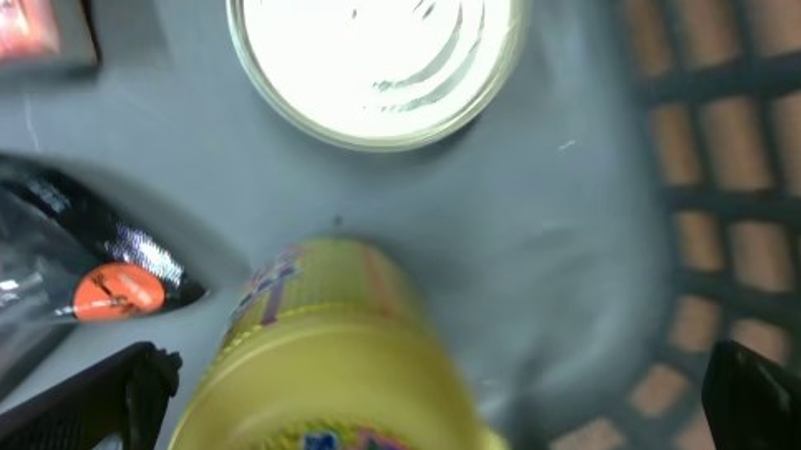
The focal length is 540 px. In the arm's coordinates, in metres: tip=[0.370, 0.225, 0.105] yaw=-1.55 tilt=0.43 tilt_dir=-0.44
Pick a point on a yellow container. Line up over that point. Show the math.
Yellow container: pixel (330, 397)
Where the gripper would land: (431, 371)
Gap right in the image ~ -0.017 m
Gap up in the image ~ 0.003 m
Image right, in the arm's axes = (cos(yaw), sin(yaw)) = (cos(-1.55), sin(-1.55)) = (0.021, -1.000)
Image up, in the arm's axes = (-sin(yaw), cos(yaw)) = (1.000, 0.021)
Move = gap right * image right + gap up * image up = -0.017 * (0.021, -1.000) + 0.003 * (1.000, 0.021) = (0.003, 0.017) m
New position = tip + move = (0.370, 0.225) + (0.003, 0.017) = (0.373, 0.242) m
Length of the move = sqrt(0.003**2 + 0.017**2) = 0.017 m
Lined up before moving (within 0.02 m)? 0.017 < 0.02, so yes
